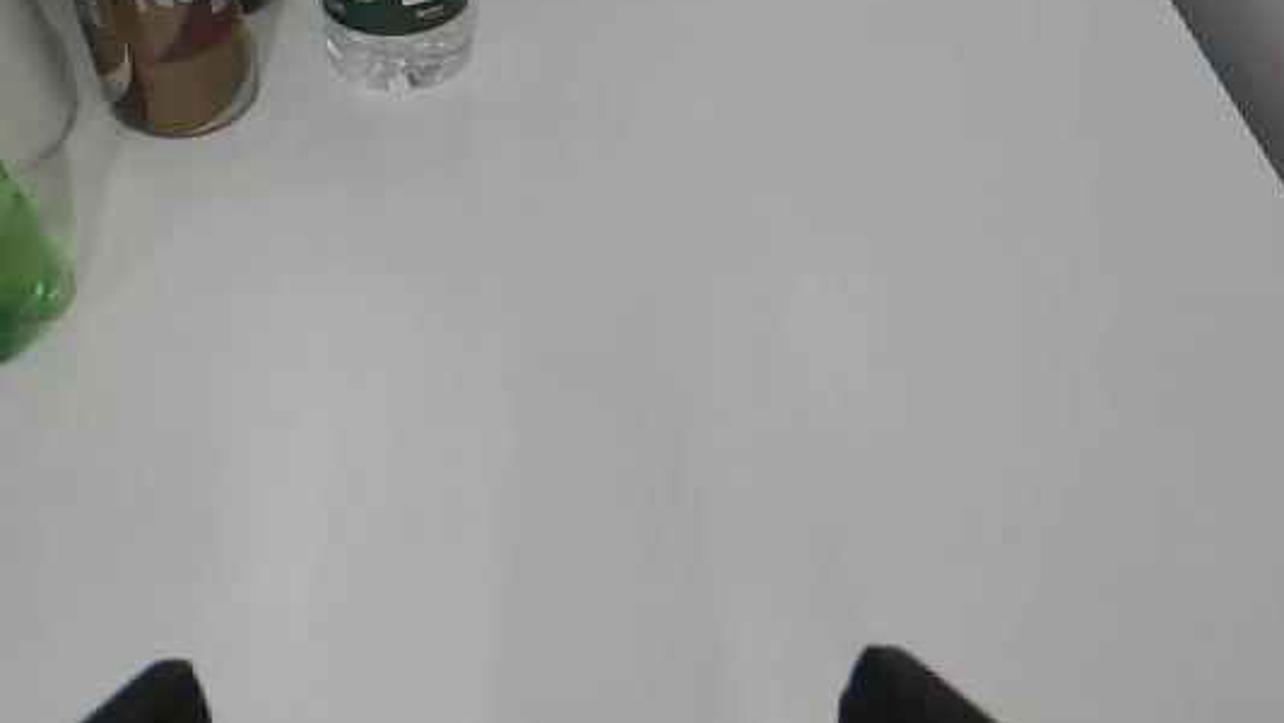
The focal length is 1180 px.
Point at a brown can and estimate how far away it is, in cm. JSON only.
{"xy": [181, 39], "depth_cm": 39.2}
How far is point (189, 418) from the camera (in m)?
0.35
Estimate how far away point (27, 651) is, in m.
0.31
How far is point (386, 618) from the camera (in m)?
0.32
